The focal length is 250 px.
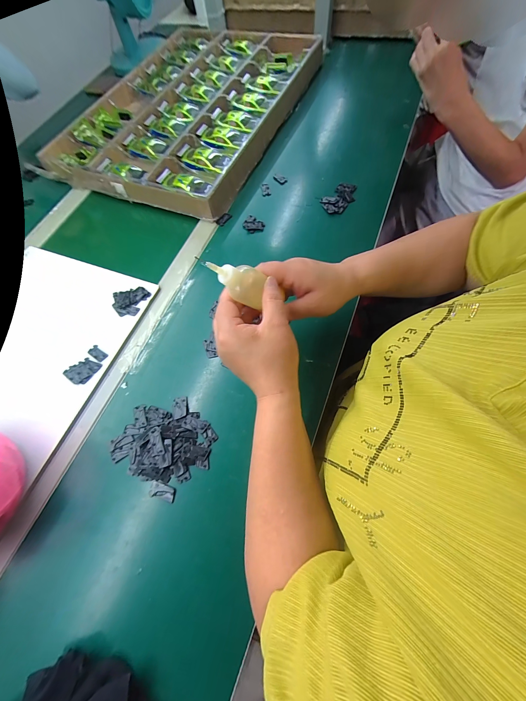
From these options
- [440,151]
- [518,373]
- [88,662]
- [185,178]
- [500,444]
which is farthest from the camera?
[440,151]

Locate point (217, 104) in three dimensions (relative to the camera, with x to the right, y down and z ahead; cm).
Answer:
(-10.6, -57.3, 58.8)

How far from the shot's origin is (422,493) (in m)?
0.159

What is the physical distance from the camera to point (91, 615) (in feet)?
0.942

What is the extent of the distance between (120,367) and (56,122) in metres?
0.951

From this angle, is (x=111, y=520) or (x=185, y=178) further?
(x=185, y=178)

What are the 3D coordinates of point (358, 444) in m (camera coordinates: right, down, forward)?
(0.083, 0.082, 0.218)

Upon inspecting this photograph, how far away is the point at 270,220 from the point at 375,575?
521 mm

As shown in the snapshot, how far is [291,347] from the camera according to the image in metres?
0.244

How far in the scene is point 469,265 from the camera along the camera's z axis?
12.30 inches

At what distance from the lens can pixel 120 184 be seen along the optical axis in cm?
51.8

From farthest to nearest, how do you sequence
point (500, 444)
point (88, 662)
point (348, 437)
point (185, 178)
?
1. point (185, 178)
2. point (88, 662)
3. point (348, 437)
4. point (500, 444)

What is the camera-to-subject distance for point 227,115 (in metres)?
0.584

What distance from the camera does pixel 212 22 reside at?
30.25 inches

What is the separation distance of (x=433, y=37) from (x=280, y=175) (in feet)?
1.114

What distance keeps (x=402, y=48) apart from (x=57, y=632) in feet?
4.531

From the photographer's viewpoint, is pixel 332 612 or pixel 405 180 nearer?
pixel 332 612

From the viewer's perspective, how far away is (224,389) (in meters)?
0.377

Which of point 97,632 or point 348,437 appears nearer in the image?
point 348,437

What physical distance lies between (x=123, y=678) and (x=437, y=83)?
1.025 meters

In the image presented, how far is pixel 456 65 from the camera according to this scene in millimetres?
494

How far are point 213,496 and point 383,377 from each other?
25.5cm

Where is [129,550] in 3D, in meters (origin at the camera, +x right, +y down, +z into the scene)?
(-0.163, 0.243, 0.307)
